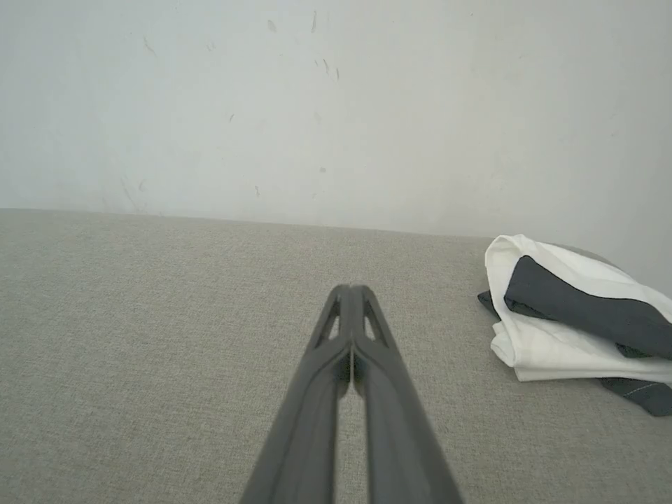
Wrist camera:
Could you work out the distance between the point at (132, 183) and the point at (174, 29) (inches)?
Approximately 12 inches
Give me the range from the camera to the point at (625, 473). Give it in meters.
Approximately 0.20 meters
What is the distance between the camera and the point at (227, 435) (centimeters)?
Approximately 22 centimeters
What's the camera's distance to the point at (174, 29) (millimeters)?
Approximately 519 millimeters
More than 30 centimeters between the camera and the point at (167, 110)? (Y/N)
Y
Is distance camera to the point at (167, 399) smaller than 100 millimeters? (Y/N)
N
